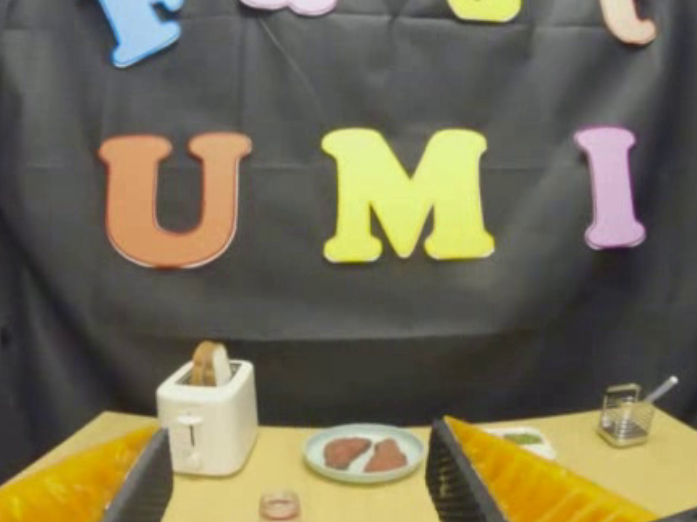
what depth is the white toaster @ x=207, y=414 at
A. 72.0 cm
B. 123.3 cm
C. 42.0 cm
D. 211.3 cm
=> A
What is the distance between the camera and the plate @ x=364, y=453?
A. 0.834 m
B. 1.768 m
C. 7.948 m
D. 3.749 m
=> A
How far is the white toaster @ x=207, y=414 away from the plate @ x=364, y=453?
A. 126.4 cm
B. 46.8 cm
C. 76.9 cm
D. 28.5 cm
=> D
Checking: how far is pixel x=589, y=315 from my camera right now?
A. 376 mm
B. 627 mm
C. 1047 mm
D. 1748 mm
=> C
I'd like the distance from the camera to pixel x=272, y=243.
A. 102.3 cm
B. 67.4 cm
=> A
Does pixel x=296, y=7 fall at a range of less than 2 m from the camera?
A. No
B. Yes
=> B
